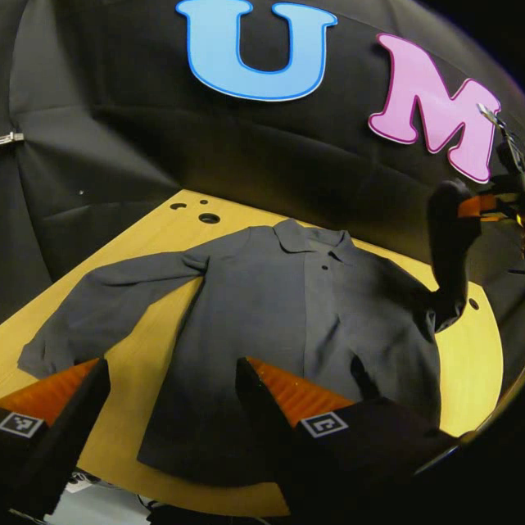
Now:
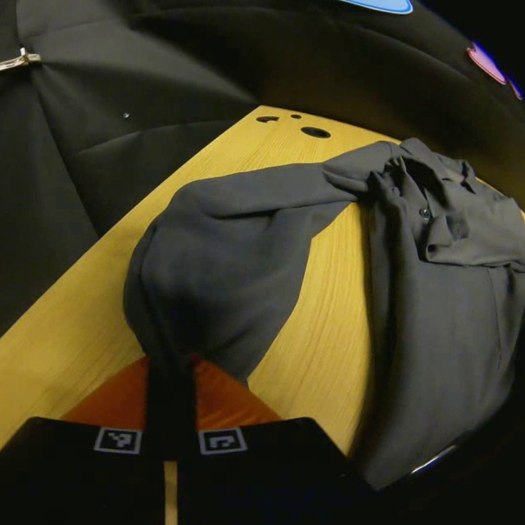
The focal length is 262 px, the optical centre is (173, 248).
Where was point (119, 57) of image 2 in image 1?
[81, 147]
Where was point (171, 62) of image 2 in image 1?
[118, 154]
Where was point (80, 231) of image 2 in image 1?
[39, 277]
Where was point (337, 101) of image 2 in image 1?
[239, 188]
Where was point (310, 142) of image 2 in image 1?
[198, 228]
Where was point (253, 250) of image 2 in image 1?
[117, 296]
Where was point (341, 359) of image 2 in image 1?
[148, 350]
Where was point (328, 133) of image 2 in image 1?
[218, 219]
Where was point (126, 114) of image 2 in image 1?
[81, 191]
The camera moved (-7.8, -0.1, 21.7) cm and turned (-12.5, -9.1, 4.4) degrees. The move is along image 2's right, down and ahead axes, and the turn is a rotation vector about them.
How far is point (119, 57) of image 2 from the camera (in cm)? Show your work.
In image 1: (81, 147)
Lens distortion: too large to triangulate
Depth ≈ 40.0 cm
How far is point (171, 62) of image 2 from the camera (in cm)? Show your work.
In image 1: (118, 154)
Lens distortion: too large to triangulate
Depth ≈ 42.7 cm
